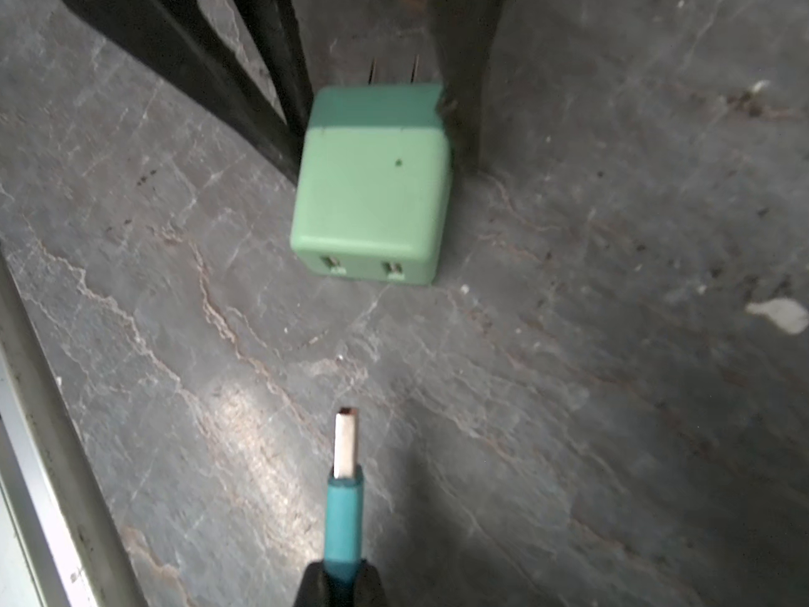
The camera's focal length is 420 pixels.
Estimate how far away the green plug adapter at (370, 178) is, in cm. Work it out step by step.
Real span ≈ 4.0 cm
Opposite edges: (300, 169), (449, 188)
Span in pixels = √((449 - 300)² + (188 - 169)²) = 150 px
Depth = focal length × real span / span in pixels = 420 × 4.0 / 150 = 11.2 cm
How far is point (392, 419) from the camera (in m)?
0.125
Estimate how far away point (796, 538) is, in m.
0.099
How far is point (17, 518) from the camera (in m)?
0.148
